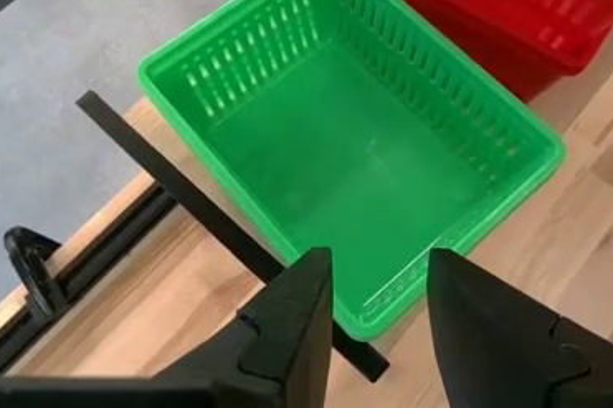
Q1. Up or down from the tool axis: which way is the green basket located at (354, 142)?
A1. down

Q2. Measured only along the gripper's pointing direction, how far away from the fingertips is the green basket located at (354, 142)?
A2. 181 millimeters

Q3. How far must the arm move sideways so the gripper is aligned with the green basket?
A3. left by 4 millimeters

